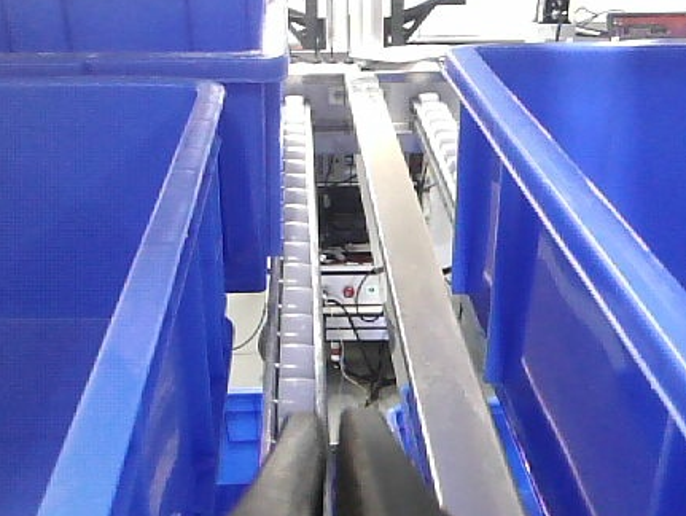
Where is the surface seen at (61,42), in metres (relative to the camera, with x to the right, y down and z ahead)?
(-0.316, -0.242, 0.885)

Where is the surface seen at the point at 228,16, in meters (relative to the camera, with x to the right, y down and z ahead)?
(-0.132, -0.277, 0.907)

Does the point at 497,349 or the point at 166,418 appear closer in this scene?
the point at 166,418

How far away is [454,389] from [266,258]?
0.689ft

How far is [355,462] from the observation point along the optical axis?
0.324 feet

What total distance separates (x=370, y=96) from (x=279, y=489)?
669mm

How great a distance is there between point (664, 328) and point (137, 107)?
13.20 inches

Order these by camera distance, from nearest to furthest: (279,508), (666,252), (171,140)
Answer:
1. (279,508)
2. (171,140)
3. (666,252)

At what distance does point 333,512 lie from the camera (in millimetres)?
113

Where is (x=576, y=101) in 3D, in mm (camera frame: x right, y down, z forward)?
(149, -100, 504)

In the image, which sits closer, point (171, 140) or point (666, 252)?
point (171, 140)

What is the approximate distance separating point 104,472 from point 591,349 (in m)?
0.196

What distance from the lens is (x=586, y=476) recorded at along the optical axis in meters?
0.317

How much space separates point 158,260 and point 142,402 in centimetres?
7.5

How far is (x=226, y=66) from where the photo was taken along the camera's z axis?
0.470 meters

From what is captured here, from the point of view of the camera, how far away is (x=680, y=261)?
0.564 m

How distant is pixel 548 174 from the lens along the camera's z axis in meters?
0.310

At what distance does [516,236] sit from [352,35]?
2.056 m

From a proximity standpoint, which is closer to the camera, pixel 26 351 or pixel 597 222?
pixel 597 222

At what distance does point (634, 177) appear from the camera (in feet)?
1.744

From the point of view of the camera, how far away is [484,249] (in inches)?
18.64

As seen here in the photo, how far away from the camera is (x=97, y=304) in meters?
0.512

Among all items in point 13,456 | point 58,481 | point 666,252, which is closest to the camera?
point 58,481
